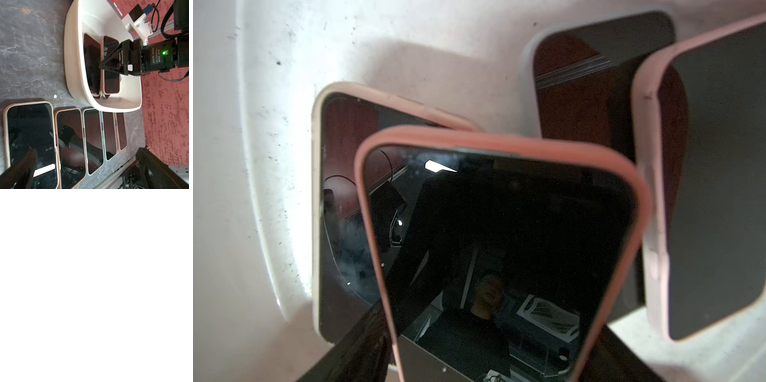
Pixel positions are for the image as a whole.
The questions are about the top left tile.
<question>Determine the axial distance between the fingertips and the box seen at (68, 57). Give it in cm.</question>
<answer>17cm</answer>
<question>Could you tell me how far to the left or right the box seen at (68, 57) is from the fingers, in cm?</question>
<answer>4cm to the left</answer>
